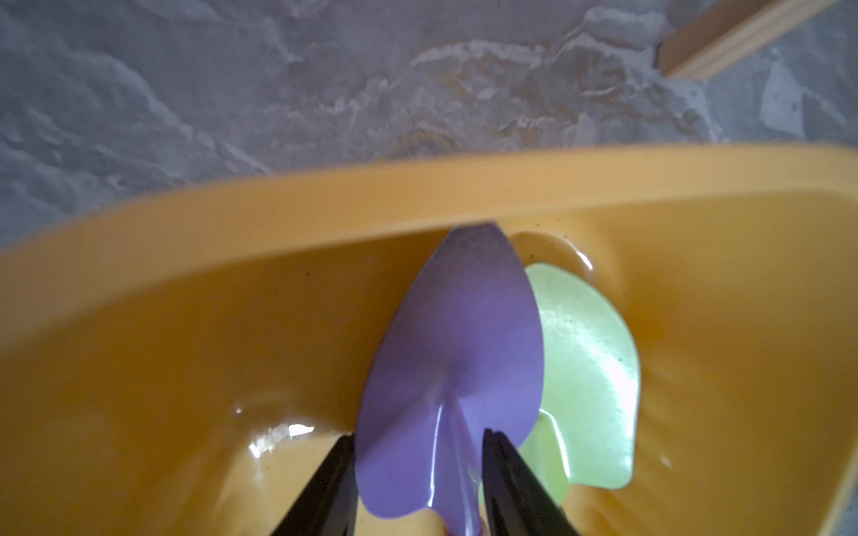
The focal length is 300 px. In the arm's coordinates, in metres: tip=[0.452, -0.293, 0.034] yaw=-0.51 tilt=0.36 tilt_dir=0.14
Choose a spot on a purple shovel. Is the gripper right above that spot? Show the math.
Purple shovel: pixel (454, 380)
Going straight down, the gripper lands at: (421, 444)
Error right in the image ≈ 0.008 m
Error up in the image ≈ 0.022 m
Image right, in the arm's axes = (cos(yaw), sin(yaw)) = (cos(-0.51), sin(-0.51)) = (0.873, -0.488)
Image up, in the arm's axes = (-sin(yaw), cos(yaw)) = (0.488, 0.873)
Move = error right · image right + error up · image up = 0.008 · (0.873, -0.488) + 0.022 · (0.488, 0.873) = (0.018, 0.015) m
New position = tip + move = (0.452, -0.293) + (0.018, 0.015) = (0.470, -0.278) m
Length of the move = √(0.018² + 0.015²) = 0.023 m
Lined up (within 0.02 m)? 0.023 ≥ 0.02, so no
